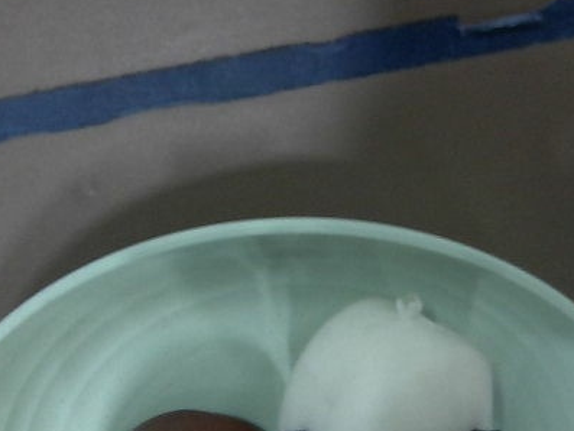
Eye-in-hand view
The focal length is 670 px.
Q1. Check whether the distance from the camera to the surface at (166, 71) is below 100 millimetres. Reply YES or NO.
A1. NO

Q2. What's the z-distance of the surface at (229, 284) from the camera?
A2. About 163 millimetres

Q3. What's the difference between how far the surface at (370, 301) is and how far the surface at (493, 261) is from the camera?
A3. About 23 millimetres

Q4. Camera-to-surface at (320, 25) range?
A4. About 149 millimetres

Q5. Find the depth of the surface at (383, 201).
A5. About 163 millimetres

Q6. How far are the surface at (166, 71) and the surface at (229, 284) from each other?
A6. About 51 millimetres

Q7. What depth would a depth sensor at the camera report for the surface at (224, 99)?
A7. About 155 millimetres

